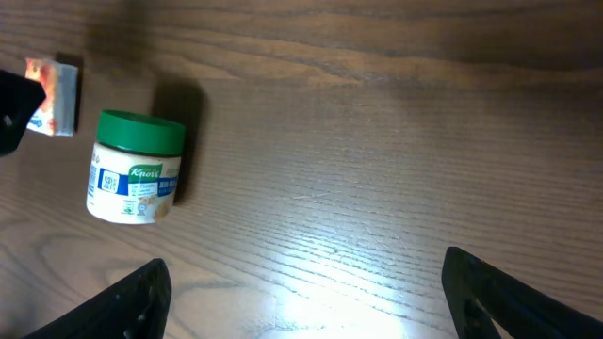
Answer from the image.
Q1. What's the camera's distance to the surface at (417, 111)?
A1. approx. 21.1 cm

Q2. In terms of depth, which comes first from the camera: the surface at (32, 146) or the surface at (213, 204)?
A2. the surface at (213, 204)

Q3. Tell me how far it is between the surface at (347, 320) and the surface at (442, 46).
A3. approx. 21.2 cm

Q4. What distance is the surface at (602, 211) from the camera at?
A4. approx. 17.9 cm

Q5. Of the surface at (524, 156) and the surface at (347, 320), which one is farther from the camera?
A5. the surface at (347, 320)

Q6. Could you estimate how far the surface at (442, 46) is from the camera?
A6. approx. 20.4 cm

